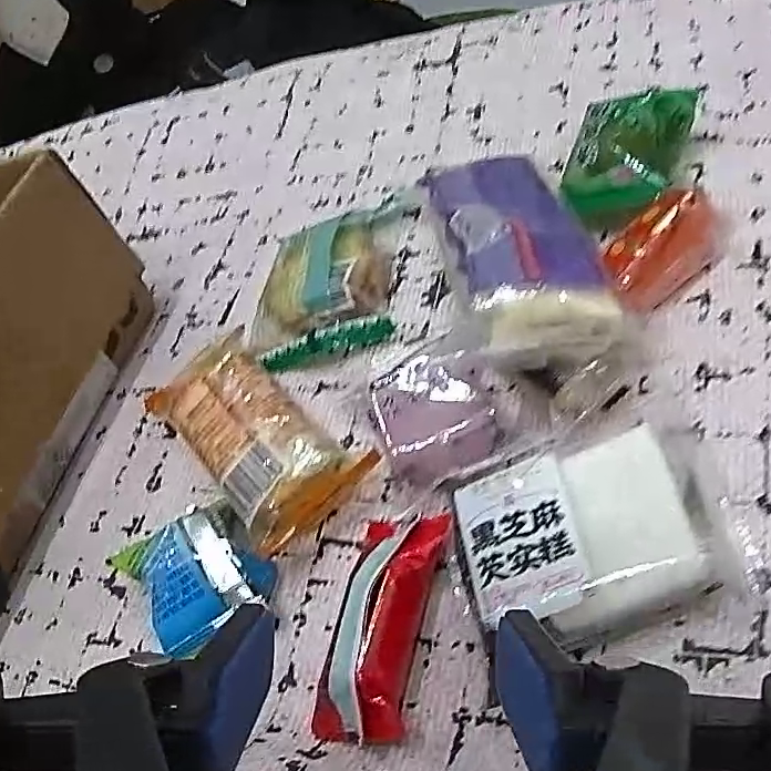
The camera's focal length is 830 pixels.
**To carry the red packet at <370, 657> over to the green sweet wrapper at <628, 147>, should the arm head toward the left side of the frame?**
no

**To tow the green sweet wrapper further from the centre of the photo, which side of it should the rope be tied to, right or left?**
right

